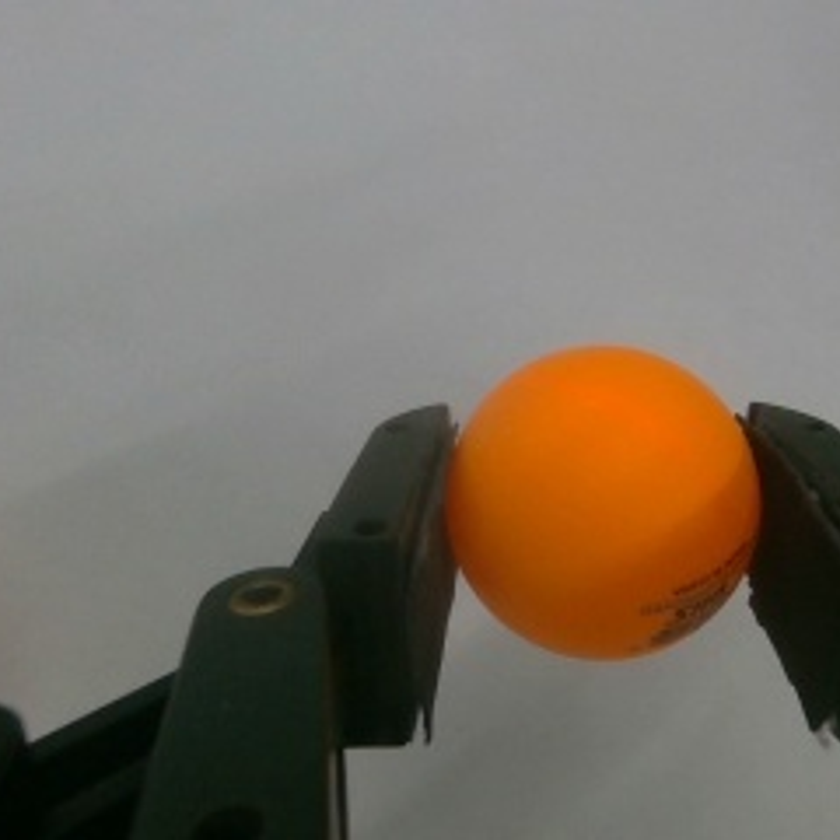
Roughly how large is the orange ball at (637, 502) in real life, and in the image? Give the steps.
Actual span ≈ 3.5 cm
Endpoints: (446, 502), (757, 502)
Span in pixels = 757 - 446 = 311 px
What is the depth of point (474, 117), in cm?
24.4
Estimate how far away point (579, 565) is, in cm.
7.7
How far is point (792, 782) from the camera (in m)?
0.170
